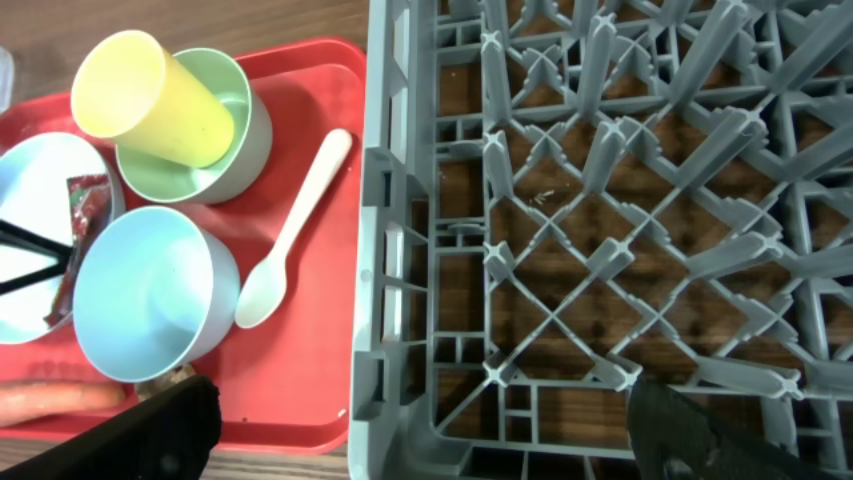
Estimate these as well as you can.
The carrot at 31,399 sits 0.389 m from the gripper's fingertips.
The cup at 143,106 sits 0.303 m from the gripper's fingertips.
The spoon at 264,288 sits 0.243 m from the gripper's fingertips.
